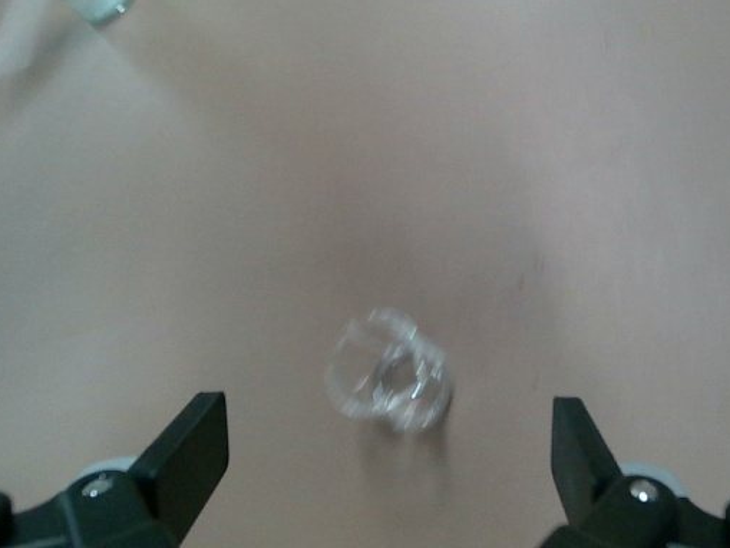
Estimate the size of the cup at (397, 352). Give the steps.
Actual size: about 5.7 cm
Edges: (378, 417), (408, 317)
Size in pixels = sqrt((408 - 378)^2 + (417 - 317)^2) = 104 px
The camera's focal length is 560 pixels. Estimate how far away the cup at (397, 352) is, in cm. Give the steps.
Distance = focal length * actual size / size in pixels = 560 * 5.7 / 104 = 30.7 cm
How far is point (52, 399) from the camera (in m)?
0.38
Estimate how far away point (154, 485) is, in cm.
11.2
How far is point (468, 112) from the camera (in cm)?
38.9
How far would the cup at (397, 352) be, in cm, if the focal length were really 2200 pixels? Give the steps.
Distance = focal length * actual size / size in pixels = 2200 * 5.7 / 104 = 120.6 cm
